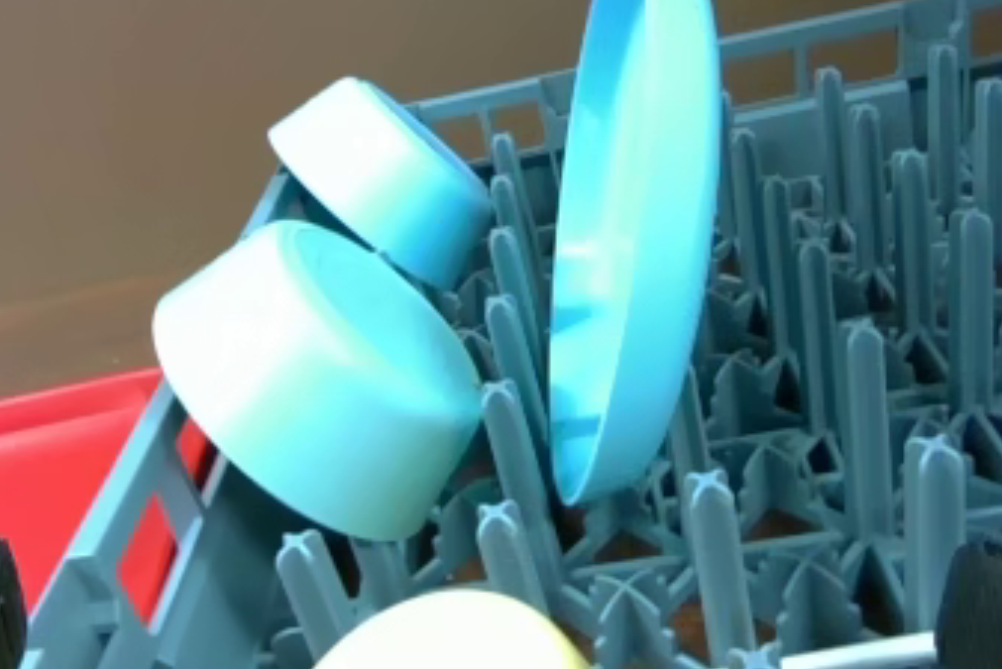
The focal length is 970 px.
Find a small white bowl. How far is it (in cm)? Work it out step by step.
Pixel: (316, 364)
Opposite edges: (212, 264), (439, 491)
Apparent size = √((439 - 212)² + (491 - 264)²) = 321 px
Physical size ≈ 10.3 cm
Distance = focal length · physical size / apparent size = 970 · 10.3 / 321 = 31.1 cm
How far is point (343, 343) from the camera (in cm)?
28.7
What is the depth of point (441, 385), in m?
0.309
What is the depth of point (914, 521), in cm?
24.3
